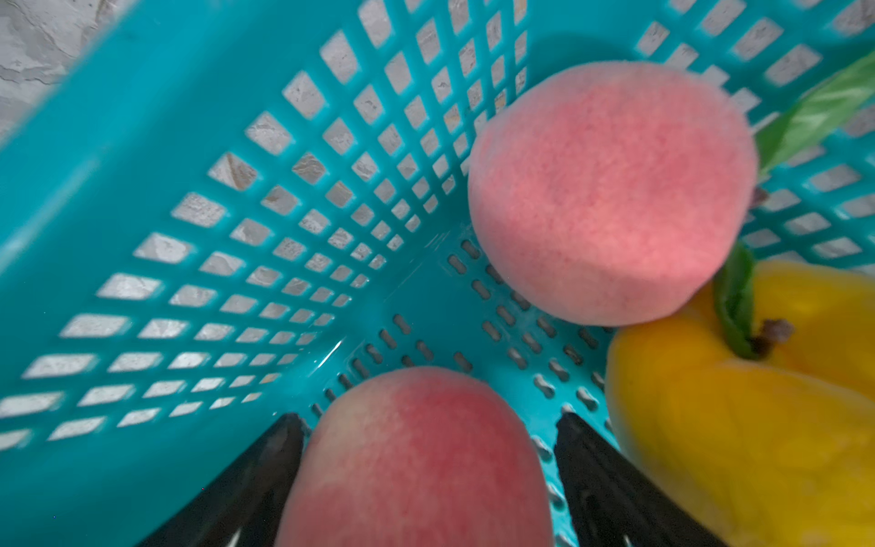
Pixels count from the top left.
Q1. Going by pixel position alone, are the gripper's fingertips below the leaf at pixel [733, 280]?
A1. Yes

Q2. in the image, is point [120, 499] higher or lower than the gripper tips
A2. Lower

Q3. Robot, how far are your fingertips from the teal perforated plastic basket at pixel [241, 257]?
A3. ~7.2 centimeters

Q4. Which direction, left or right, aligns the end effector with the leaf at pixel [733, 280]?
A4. Right

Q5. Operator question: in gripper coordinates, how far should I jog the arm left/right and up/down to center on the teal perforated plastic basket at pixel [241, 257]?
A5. 4.9 centimeters to the left, 5.3 centimeters up

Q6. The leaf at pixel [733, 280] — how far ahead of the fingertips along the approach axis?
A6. ~0.6 centimeters

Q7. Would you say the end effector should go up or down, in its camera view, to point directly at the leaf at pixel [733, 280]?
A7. Up

